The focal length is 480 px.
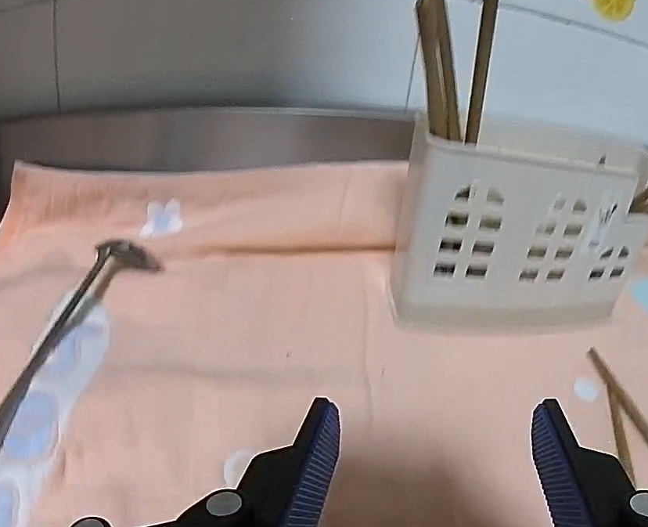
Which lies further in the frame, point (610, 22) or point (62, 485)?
point (610, 22)

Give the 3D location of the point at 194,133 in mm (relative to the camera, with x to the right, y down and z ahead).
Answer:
(-113, -108, 389)

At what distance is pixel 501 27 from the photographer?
0.363 metres

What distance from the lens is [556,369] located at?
0.310 metres

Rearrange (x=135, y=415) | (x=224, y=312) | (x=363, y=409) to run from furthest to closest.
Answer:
(x=224, y=312)
(x=363, y=409)
(x=135, y=415)

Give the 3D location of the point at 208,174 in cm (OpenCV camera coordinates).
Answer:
(-10.2, -7.6, 40.5)

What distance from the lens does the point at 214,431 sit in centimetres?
25.9

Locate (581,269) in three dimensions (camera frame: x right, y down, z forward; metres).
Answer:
(0.185, 0.003, 0.314)

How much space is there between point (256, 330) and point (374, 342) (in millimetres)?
82

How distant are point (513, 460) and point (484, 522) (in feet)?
0.156

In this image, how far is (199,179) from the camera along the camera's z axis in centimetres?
40.7

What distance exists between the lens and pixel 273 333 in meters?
0.328

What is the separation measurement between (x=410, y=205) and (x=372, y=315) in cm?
8.7

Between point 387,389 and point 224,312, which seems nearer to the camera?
point 387,389

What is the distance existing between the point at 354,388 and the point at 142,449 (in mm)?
135

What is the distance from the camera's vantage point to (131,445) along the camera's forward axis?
0.242m

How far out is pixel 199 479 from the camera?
0.235 metres

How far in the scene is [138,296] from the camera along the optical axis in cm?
34.3

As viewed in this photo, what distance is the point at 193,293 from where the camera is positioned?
13.98 inches

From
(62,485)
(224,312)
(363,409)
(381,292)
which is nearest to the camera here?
(62,485)

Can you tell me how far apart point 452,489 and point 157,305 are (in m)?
0.236

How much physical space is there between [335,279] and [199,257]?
114mm

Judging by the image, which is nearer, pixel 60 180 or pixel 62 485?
pixel 62 485
